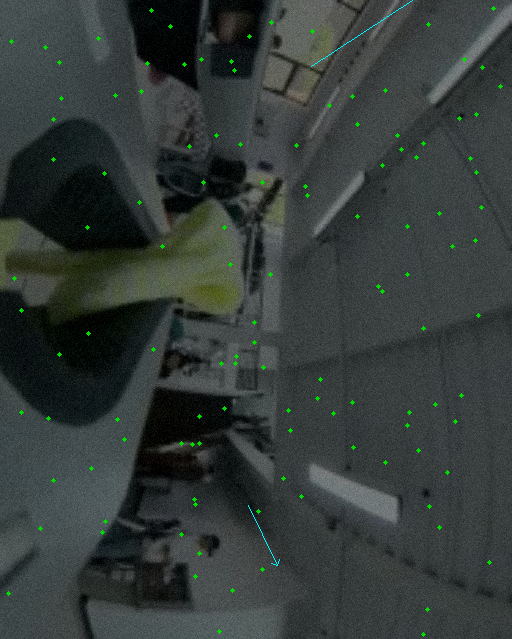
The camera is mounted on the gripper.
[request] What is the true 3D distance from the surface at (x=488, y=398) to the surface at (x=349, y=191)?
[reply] distance from the surface at (x=488, y=398) to the surface at (x=349, y=191) is roughly 239 cm
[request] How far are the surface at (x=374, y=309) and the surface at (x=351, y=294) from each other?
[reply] The distance of the surface at (x=374, y=309) from the surface at (x=351, y=294) is about 50 cm.
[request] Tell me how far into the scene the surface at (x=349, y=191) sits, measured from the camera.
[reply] Seen from the camera, the surface at (x=349, y=191) lies at a depth of 232 cm.
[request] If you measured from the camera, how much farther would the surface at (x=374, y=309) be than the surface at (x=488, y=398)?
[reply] Seen from the camera, the surface at (x=374, y=309) lies further off than the surface at (x=488, y=398) by about 119 cm.
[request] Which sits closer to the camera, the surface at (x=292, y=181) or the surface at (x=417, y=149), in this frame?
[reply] Checking the surface at (x=292, y=181) against the surface at (x=417, y=149), the one with less depth is the surface at (x=417, y=149).
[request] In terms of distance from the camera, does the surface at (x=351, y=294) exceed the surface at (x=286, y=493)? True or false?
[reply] false
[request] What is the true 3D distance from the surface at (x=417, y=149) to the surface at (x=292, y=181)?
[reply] The actual distance between the surface at (x=417, y=149) and the surface at (x=292, y=181) is close to 321 cm.
